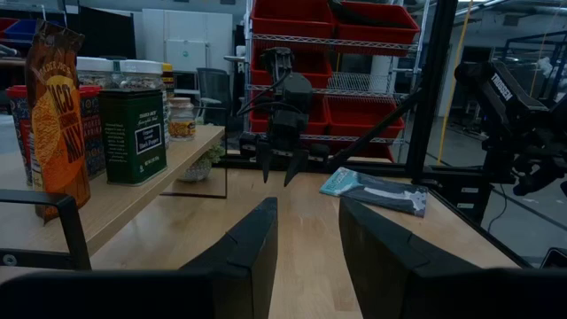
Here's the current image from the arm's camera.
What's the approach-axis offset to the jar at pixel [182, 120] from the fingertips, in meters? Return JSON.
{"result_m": 0.302}
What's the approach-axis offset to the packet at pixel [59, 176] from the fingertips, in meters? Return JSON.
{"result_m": 0.077}
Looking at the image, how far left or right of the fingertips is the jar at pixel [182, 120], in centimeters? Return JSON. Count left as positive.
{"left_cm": 15.8}
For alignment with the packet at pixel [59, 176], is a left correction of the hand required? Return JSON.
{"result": true}
